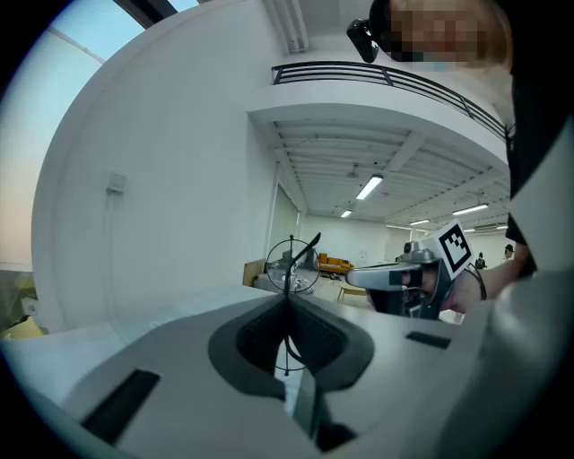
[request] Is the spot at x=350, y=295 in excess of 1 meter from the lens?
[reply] yes
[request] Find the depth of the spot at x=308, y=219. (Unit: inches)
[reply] 220.0
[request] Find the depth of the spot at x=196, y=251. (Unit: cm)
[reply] 87.6
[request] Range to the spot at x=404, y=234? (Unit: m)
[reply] 4.577
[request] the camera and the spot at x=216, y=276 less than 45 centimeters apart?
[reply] no
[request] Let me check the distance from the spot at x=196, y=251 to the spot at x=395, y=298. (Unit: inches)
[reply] 42.9
